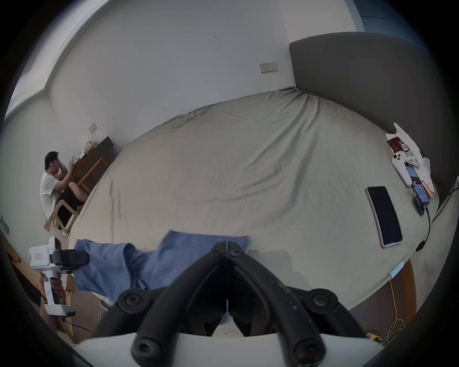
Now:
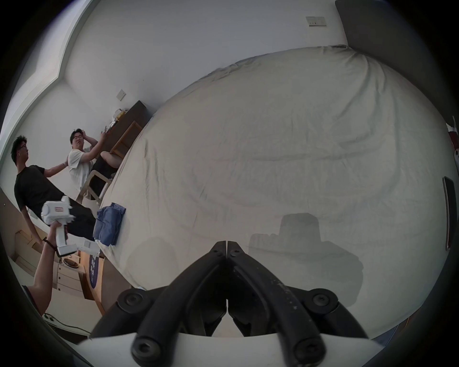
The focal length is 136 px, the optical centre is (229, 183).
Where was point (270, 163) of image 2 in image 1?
[193, 206]
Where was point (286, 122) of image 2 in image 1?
[210, 174]
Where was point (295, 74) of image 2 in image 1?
[232, 127]
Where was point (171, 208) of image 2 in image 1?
[129, 238]
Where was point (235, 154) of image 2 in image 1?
[173, 200]
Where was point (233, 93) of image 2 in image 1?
[182, 145]
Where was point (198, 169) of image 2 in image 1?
[149, 210]
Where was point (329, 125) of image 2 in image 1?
[240, 174]
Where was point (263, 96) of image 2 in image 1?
[202, 151]
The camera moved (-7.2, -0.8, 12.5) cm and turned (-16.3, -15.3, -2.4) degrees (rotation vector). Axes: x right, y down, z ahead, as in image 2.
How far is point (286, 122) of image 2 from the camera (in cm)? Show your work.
Same point in image 1: (210, 174)
Lens distortion: too large to triangulate
Depth by eye: about 26.3 cm
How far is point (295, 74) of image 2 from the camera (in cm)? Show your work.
Same point in image 1: (232, 127)
Lens distortion: too large to triangulate
Depth by eye: about 37.1 cm
